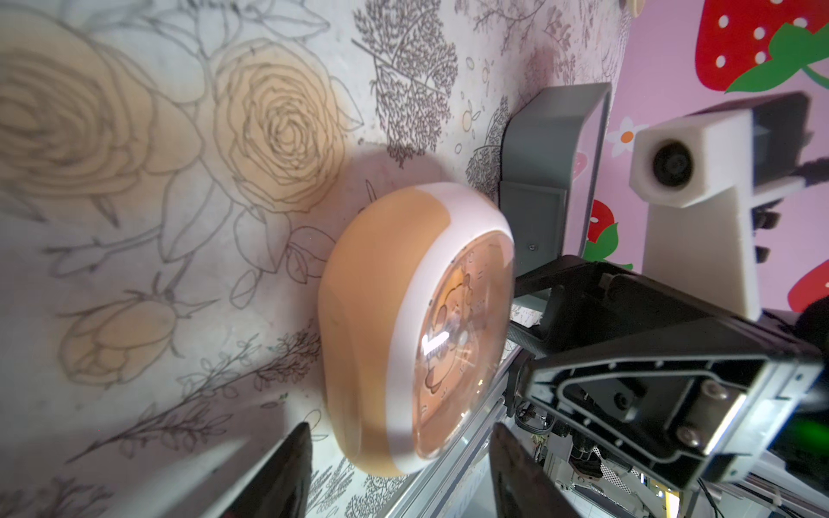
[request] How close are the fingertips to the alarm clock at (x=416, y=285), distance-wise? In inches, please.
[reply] approx 2.0 in
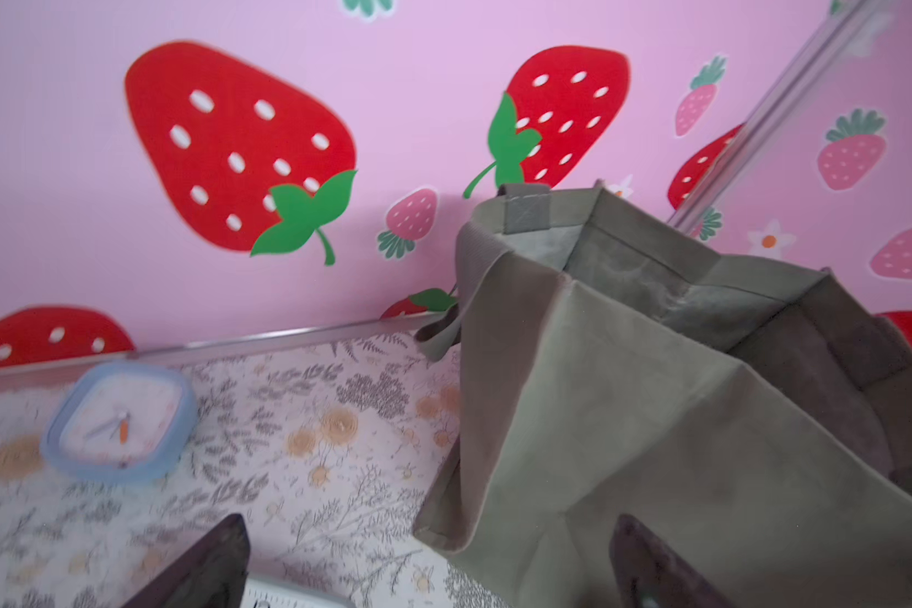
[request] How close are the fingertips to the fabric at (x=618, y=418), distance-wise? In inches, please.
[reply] approx 6.8 in
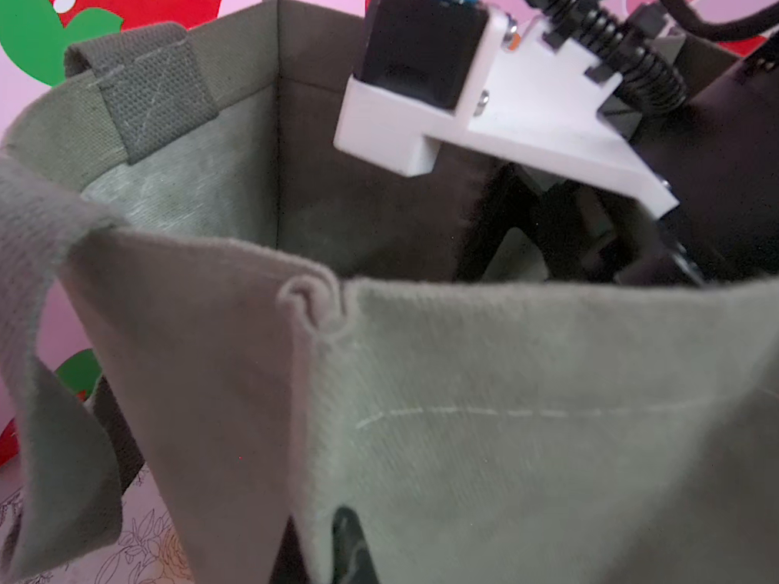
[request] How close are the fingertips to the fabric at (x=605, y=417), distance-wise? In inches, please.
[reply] approx 2.1 in
